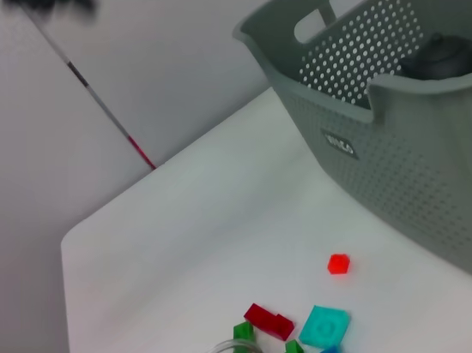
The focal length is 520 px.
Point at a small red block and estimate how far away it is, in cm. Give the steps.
Position in the image: (338, 266)
Endpoints: (328, 263), (349, 263)
Span in the image = 349 - 328 = 21 px
True span ≈ 1.9 cm
Distance from the camera = focal length * true span / span in the image = 520 * 1.9 / 21 = 47.0 cm
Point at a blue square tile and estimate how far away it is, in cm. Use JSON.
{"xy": [327, 324], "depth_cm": 42.4}
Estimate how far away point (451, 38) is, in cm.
59.8
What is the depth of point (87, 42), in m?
0.769
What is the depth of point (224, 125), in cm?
85.6
